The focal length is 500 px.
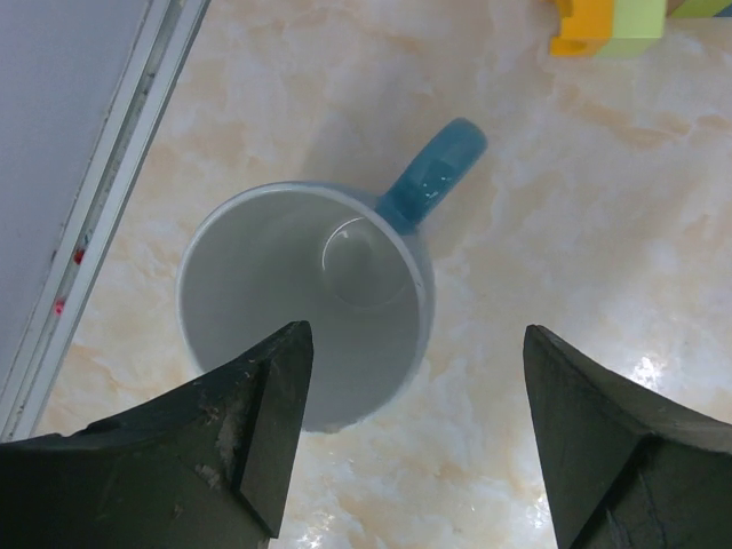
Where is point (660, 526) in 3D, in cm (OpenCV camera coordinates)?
(3.9, 3.3, 6.1)

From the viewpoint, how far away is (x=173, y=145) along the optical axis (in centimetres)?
26.9

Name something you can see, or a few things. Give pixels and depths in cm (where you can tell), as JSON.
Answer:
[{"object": "table", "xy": [666, 229], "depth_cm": 21.8}, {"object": "teal mug", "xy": [304, 309]}]

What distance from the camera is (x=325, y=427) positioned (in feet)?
0.522

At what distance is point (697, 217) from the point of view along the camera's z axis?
213mm

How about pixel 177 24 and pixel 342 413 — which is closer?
pixel 342 413

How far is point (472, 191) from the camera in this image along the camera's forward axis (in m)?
0.236

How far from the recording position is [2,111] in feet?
0.866

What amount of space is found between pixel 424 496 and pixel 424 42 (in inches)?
9.33

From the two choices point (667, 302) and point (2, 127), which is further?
point (2, 127)

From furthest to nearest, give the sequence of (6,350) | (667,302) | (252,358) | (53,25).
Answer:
(6,350)
(53,25)
(667,302)
(252,358)

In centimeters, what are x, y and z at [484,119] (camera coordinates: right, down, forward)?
(5.6, -7.3, 22.8)

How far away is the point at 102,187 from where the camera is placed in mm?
291

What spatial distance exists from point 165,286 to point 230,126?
0.096 meters

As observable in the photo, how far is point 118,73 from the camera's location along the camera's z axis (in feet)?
0.959

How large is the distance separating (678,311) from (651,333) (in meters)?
0.016

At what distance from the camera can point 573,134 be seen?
0.220 metres

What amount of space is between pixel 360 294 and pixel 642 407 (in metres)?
0.177
